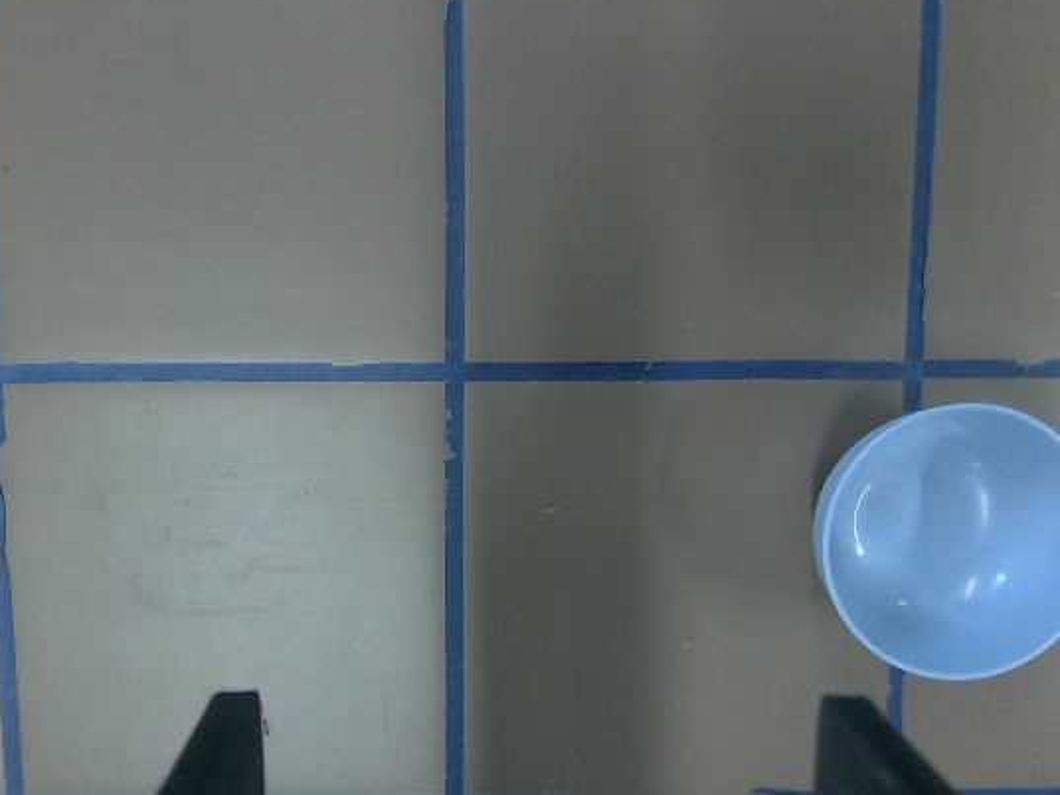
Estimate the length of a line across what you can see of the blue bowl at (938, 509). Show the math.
True size ≈ 13.0 cm
Edge pixels: (936, 408), (936, 677)
Apparent size = 677 - 408 = 269 px
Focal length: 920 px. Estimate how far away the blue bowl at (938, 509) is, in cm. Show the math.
Depth = focal length · true size / apparent size = 920 · 13.0 / 269 = 44.5 cm
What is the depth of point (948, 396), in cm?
48.4
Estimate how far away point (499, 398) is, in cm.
48.2
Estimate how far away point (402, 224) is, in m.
0.472
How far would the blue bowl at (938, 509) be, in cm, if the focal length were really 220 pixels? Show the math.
Depth = focal length · true size / apparent size = 220 · 13.0 / 269 = 10.6 cm
